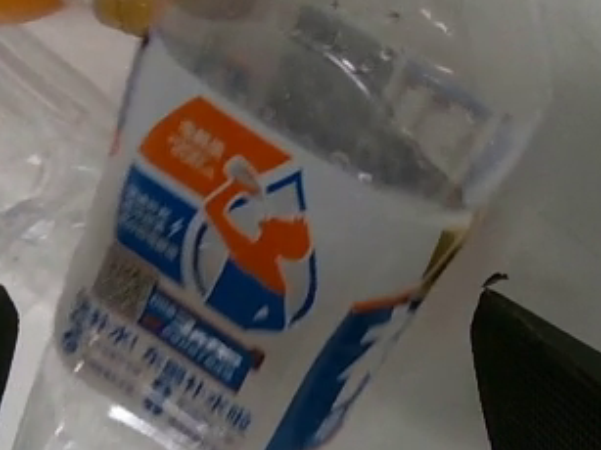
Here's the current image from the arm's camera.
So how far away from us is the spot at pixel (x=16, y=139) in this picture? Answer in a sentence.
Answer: The range from the camera to the spot at pixel (x=16, y=139) is 21.3 cm.
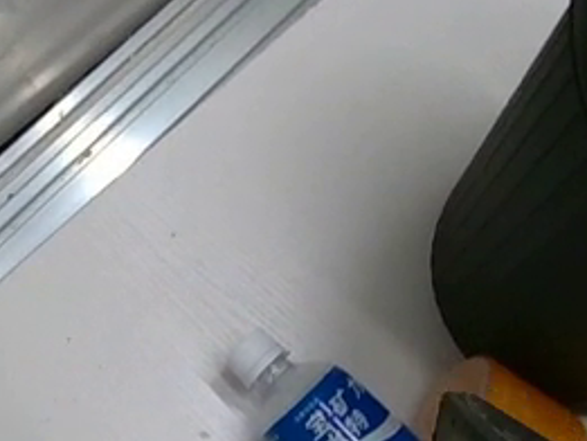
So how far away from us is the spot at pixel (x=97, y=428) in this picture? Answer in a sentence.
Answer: The range from the camera to the spot at pixel (x=97, y=428) is 50.5 cm.
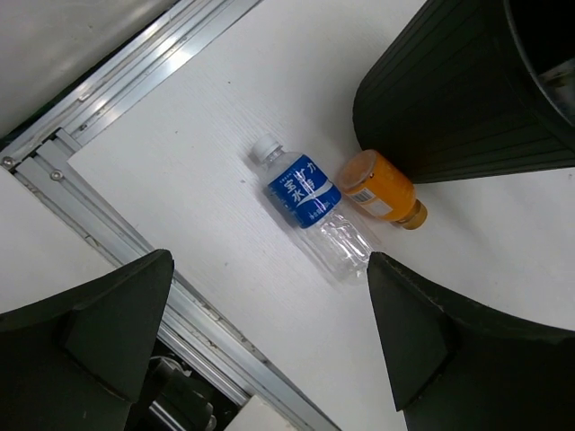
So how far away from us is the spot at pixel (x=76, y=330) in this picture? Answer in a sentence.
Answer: The range from the camera to the spot at pixel (x=76, y=330) is 8.3 cm.
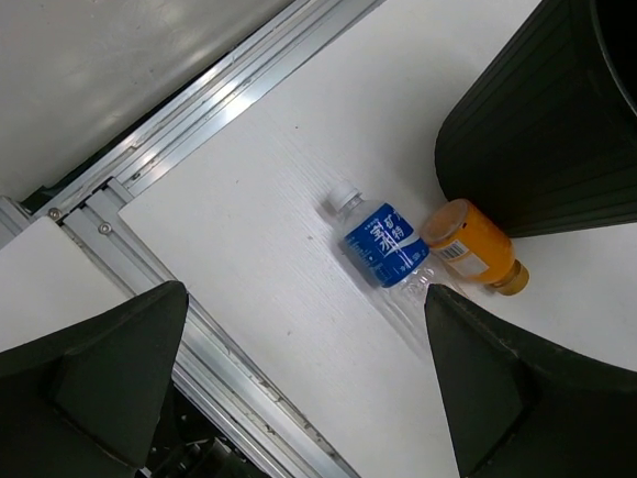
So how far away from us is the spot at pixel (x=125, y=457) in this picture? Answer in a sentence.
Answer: The range from the camera to the spot at pixel (x=125, y=457) is 10.5 cm.
